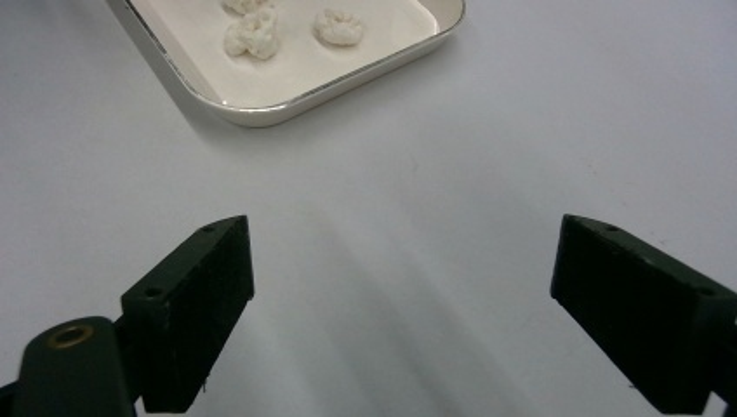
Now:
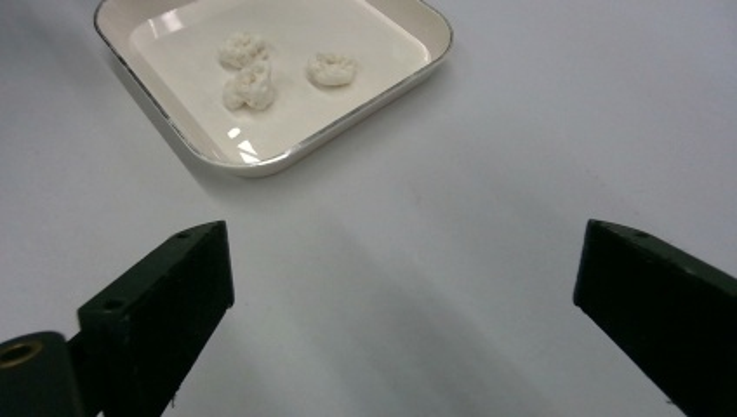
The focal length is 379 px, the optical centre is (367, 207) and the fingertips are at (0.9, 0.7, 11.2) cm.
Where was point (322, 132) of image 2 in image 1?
[324, 88]
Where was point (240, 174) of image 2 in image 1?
[235, 121]
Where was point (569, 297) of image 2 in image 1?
[547, 291]
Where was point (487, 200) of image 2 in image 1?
[483, 177]
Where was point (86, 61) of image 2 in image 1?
out of view
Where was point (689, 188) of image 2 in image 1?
[674, 186]
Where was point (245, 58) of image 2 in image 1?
[251, 4]
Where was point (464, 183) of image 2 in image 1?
[463, 157]
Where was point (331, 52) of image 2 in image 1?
[339, 10]
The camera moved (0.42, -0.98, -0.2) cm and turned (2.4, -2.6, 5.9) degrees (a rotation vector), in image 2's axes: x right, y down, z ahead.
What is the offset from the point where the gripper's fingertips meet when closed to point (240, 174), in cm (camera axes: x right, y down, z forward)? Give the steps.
Same point in image 1: (235, 121)
Lens distortion: small
Corrected for the turn = (235, 121) rotated by (-2.4, 2.6, -5.9) degrees = (248, 151)
Shift in y = 151 − 174 = -23 px
Pixels from centre = 151 − 207 = -56 px
Depth = (focal length × move down − pixels from centre × move ahead) ÷ shift = (379 × (-0.98) − (-56) × (-0.2)) ÷ (-23) = (-371.42 − 11.2) ÷ (-23) = -382.62 ÷ (-23) = 16.6 cm
Right of the camera = (x − centre x) × depth ÷ focal length = (240 − 367) × 16.6 ÷ 379 = -5.6 cm
Down from the camera = (y − centre y) × depth ÷ focal length = (174 − 207) × 16.6 ÷ 379 = -1.4 cm
Offset = (right, down, depth) − fingertips = (-5.6, -1.4, 16.6) − (0.9, 0.7, 11.2) = (-6.5, -2.1, 5.4) cm
Is that point where the fingertips would close? no
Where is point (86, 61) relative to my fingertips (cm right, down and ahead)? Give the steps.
Same point in image 1: out of view, so can't triangulate
Depth ≈ 20.3 cm
Right of the camera ≈ -15.3 cm
Down from the camera ≈ -7.9 cm
Offset = (right, down, depth) − fingertips = (-15.3, -7.9, 20.3) − (0.9, 0.7, 11.2) = (-16.2, -8.6, 9.1) cm
Is that point where the fingertips would close? no
